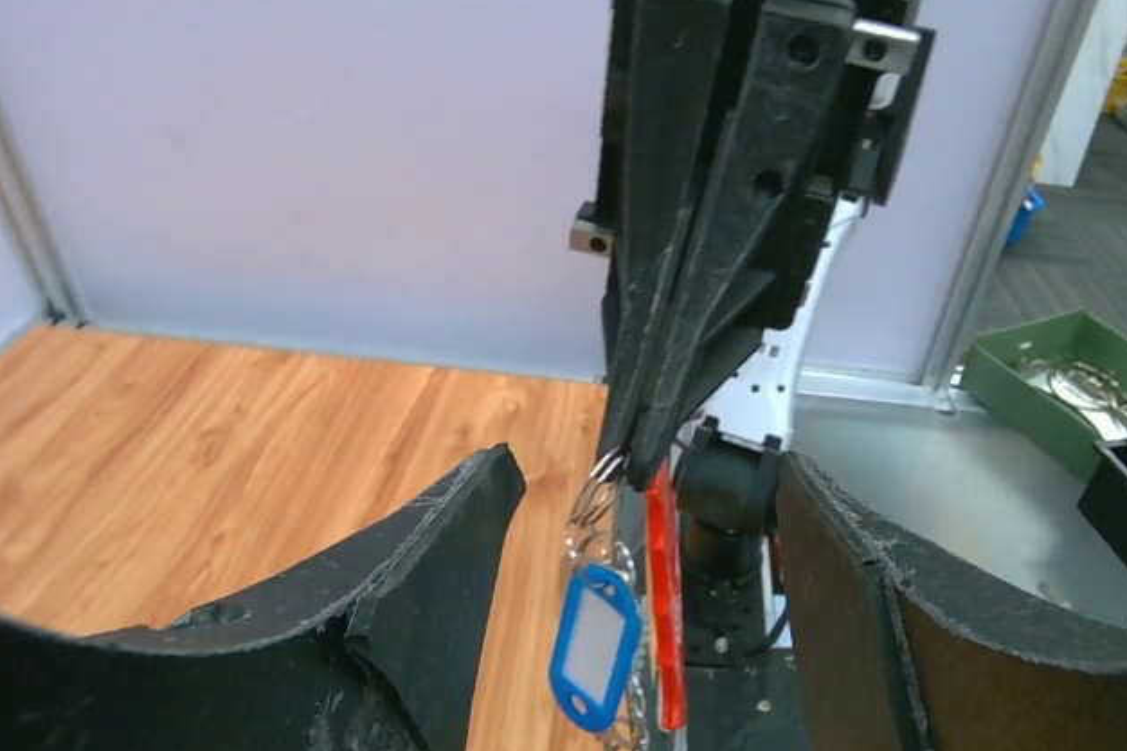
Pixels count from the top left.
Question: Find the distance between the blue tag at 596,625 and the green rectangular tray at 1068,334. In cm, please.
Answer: 91.5 cm

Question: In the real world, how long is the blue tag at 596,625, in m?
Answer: 0.039 m

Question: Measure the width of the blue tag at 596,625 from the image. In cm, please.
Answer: 1.9 cm

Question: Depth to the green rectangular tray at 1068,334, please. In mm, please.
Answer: 932 mm

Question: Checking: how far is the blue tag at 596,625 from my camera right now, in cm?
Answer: 18.8 cm

